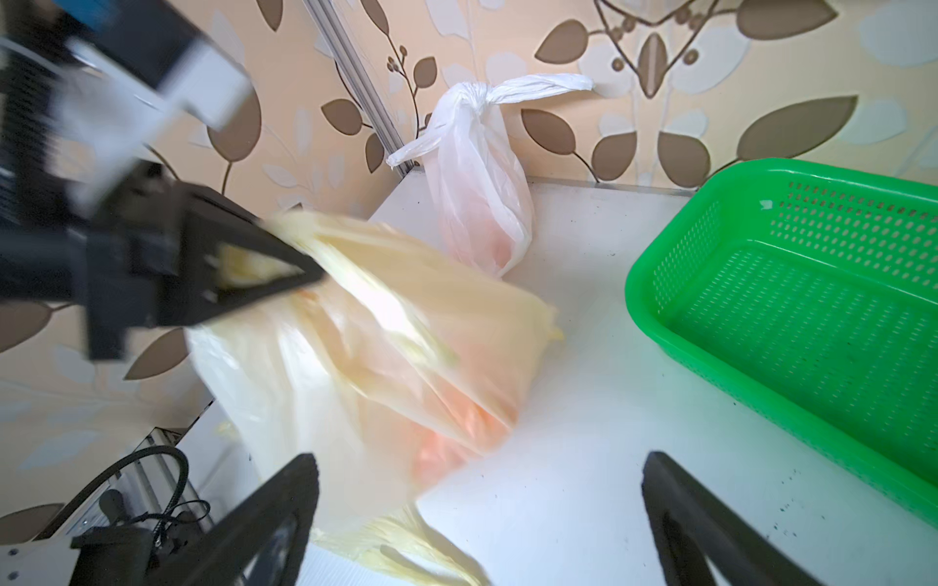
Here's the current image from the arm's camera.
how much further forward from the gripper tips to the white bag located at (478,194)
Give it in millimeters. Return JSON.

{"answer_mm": 407}

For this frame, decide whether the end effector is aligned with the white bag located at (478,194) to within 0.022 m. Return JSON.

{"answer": true}

